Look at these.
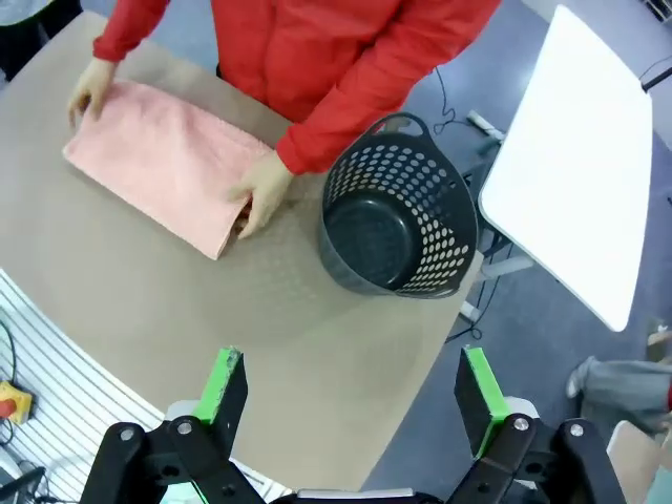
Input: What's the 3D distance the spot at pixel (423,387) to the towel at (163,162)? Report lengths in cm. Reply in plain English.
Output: The segment joining the spot at pixel (423,387) and the towel at (163,162) has a length of 145.7 centimetres.
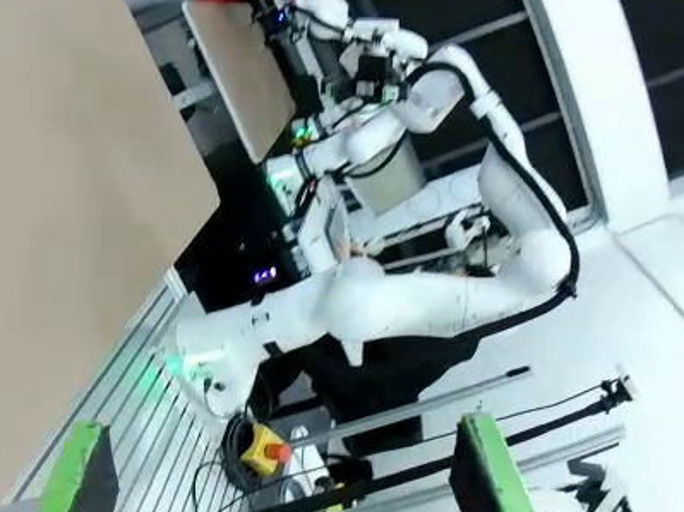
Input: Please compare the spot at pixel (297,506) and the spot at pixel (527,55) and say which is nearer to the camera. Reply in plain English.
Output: In the depth comparison of the spot at pixel (297,506) and the spot at pixel (527,55), the closer one is the spot at pixel (297,506).
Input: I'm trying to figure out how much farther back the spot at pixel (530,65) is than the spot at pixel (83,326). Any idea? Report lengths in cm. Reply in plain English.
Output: Along the optical axis, the spot at pixel (530,65) is offset behind the spot at pixel (83,326) by 413.0 centimetres.
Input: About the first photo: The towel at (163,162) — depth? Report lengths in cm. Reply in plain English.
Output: The towel at (163,162) appears at a camera distance of 63.6 centimetres.
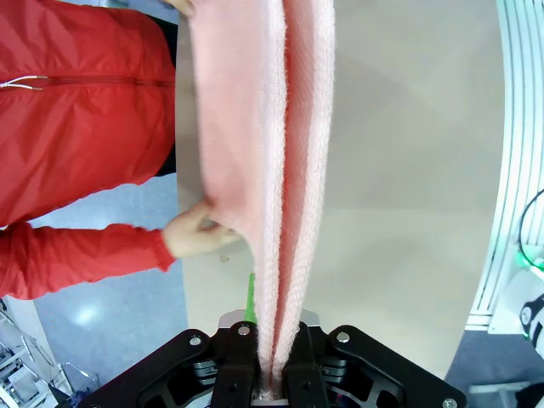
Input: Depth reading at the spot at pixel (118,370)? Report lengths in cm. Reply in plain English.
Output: From the viewpoint of this photo, the spot at pixel (118,370) is 229.6 centimetres away.
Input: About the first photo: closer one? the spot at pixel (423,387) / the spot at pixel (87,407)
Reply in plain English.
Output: Comparing the spot at pixel (423,387) with the spot at pixel (87,407), the nearer to the camera is the spot at pixel (87,407).
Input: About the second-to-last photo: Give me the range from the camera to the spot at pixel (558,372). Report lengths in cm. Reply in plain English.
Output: The distance from the camera to the spot at pixel (558,372) is 389.6 centimetres.
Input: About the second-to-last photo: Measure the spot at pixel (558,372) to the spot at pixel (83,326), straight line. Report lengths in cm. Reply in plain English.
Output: The distance from the spot at pixel (558,372) to the spot at pixel (83,326) is 373.8 centimetres.
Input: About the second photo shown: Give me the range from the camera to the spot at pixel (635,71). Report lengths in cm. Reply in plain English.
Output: The camera is separated from the spot at pixel (635,71) by 440.0 centimetres.
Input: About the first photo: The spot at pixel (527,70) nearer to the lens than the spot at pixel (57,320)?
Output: no
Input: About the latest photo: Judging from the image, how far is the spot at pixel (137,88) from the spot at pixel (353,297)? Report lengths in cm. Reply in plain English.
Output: distance from the spot at pixel (137,88) to the spot at pixel (353,297) is roughly 53.9 centimetres
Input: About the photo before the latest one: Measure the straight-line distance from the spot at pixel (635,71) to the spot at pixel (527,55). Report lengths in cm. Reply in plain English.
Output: The 3D distance between the spot at pixel (635,71) and the spot at pixel (527,55) comes to 89.6 centimetres.
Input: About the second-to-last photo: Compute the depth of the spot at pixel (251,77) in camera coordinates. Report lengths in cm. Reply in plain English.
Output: From the look of it, the spot at pixel (251,77) is 232.0 centimetres from the camera.
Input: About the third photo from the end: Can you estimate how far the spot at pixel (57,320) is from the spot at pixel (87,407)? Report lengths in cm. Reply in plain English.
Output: The distance of the spot at pixel (87,407) from the spot at pixel (57,320) is about 23.8 centimetres.
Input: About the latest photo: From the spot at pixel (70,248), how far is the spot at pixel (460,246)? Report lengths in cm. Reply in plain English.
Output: The spot at pixel (70,248) and the spot at pixel (460,246) are 65.7 centimetres apart.
